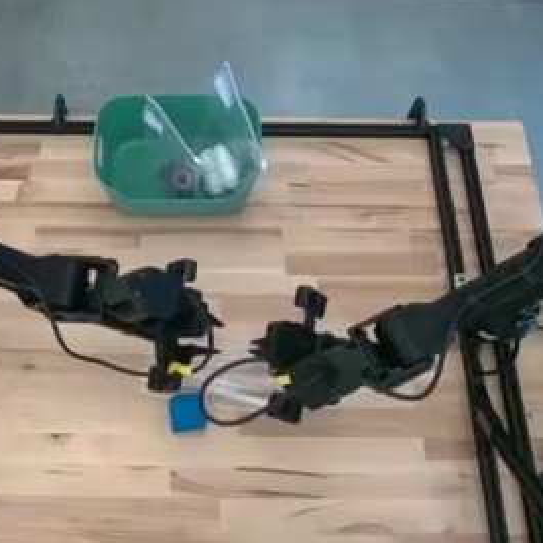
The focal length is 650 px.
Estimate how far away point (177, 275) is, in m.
0.896
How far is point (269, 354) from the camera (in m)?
0.812
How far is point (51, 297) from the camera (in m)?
0.761
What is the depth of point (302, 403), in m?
0.860
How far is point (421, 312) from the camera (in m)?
0.737
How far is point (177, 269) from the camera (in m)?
0.901
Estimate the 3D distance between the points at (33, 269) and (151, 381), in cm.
22.5
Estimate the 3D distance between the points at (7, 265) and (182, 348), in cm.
26.3
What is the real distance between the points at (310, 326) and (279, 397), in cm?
10.7
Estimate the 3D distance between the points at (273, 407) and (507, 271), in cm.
33.0
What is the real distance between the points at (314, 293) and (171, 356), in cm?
21.0
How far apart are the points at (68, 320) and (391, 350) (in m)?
0.387
